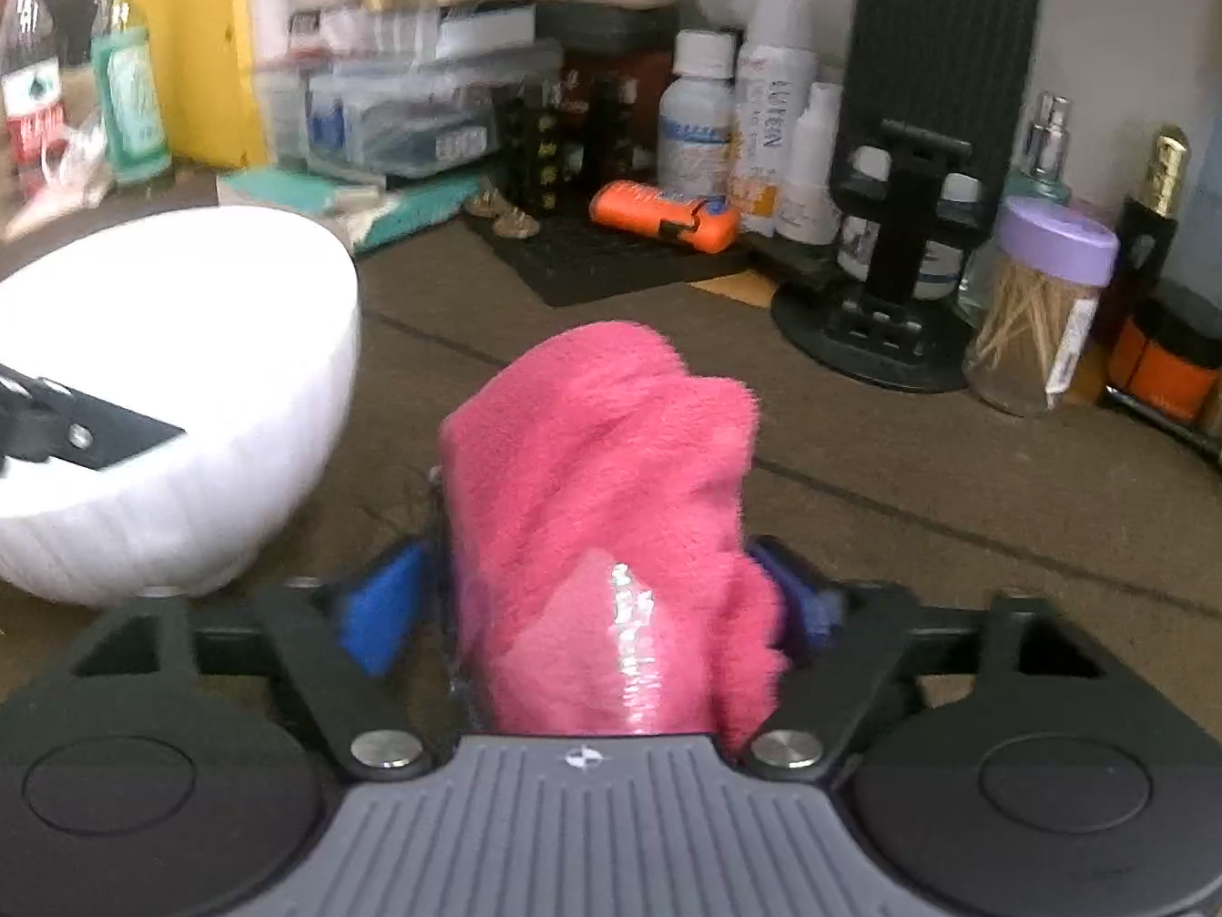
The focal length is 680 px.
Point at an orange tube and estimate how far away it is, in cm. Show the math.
Location: (667, 212)
Opposite edges: (593, 197), (736, 236)
Span in pixels = √((736 − 593)² + (236 − 197)²) = 148 px
Physical span ≈ 6.8 cm
Distance from the camera = focal length × physical span ÷ span in pixels = 680 × 6.8 ÷ 148 = 31.2 cm
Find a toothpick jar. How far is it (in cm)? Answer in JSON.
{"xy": [1040, 308], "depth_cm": 20.1}
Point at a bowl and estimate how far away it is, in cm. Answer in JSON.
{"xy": [157, 399], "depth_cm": 16.8}
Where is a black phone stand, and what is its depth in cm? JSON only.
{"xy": [921, 162], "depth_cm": 21.3}
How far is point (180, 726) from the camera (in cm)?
5.1
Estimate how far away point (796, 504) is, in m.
0.19
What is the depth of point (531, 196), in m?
0.32
